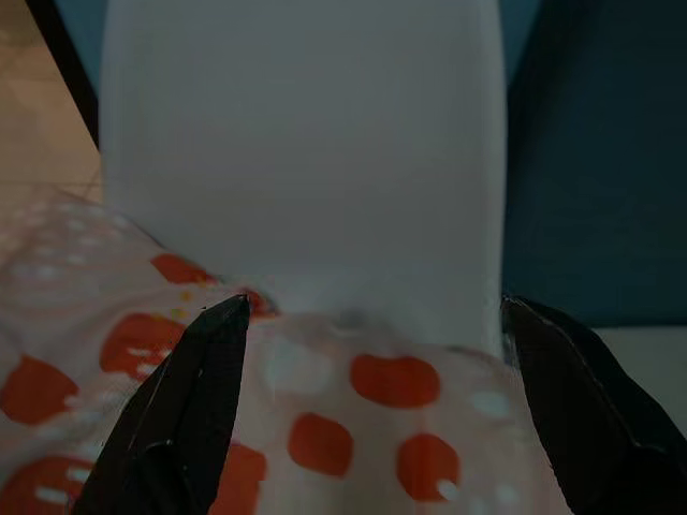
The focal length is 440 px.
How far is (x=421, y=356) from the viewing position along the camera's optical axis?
0.342 metres

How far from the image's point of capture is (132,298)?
13.35 inches

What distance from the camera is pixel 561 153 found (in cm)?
35.9

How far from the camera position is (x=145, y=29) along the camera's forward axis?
0.323 metres

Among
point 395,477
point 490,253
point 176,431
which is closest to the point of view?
point 176,431

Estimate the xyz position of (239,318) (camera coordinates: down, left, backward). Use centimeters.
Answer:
(1.7, 2.5, -10.8)

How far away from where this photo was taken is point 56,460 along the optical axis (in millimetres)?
264

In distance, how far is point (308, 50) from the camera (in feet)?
1.070

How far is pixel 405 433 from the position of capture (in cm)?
29.2

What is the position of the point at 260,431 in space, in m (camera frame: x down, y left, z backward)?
(0.122, 0.054, -0.286)

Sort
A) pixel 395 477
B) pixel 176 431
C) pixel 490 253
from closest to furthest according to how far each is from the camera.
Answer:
pixel 176 431 < pixel 395 477 < pixel 490 253

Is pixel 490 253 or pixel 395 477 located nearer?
pixel 395 477

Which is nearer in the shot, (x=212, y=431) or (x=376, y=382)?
(x=212, y=431)

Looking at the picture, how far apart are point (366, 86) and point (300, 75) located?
0.052m

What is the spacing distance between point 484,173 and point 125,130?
300 millimetres

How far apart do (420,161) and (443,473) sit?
233mm

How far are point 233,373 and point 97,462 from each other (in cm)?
3.4

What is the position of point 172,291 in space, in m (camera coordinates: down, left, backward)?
(0.036, 0.139, -0.357)

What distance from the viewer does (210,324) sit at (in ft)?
0.311

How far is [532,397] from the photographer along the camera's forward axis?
99mm

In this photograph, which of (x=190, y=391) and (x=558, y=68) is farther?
(x=558, y=68)

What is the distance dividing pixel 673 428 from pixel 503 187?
31.8 cm

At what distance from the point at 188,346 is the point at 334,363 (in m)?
0.249
